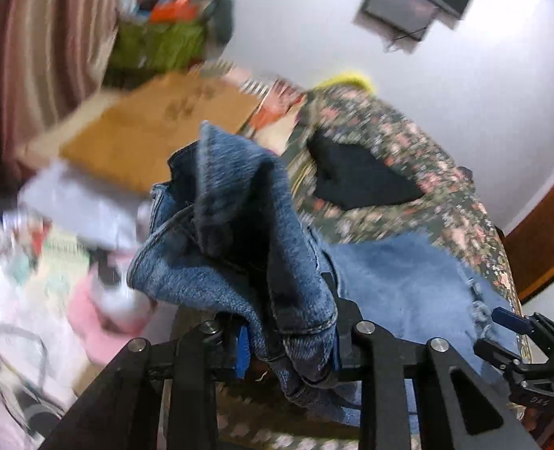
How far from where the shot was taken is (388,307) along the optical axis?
0.221m

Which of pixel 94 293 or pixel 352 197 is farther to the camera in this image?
pixel 352 197

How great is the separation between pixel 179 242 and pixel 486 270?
25.45 inches

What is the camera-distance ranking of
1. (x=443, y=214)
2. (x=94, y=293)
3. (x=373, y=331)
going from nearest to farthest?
(x=373, y=331), (x=94, y=293), (x=443, y=214)

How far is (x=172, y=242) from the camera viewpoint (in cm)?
8.7

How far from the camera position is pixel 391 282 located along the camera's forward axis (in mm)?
249

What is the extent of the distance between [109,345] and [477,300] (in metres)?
0.528

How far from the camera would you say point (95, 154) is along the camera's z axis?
0.366m

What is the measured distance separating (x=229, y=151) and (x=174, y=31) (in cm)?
136.5

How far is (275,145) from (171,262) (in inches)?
16.85

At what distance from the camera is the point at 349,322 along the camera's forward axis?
7.4 centimetres

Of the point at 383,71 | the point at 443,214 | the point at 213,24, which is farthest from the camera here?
the point at 383,71

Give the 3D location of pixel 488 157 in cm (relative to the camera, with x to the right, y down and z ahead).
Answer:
(166.1, -52.6, 135.5)

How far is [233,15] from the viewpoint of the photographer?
1.084m

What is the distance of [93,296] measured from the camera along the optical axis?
0.225 meters

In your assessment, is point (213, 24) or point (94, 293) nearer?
point (94, 293)

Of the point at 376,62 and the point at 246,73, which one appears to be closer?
the point at 246,73

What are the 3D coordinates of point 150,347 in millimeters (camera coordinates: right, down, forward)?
(-41, 40, 65)

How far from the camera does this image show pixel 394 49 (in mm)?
1086

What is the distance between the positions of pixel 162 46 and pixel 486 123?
2.153 m

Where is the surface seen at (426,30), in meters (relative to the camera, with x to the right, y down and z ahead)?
(0.880, -1.166, 0.914)

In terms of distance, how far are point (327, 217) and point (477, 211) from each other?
1.836ft

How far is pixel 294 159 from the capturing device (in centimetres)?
45.9
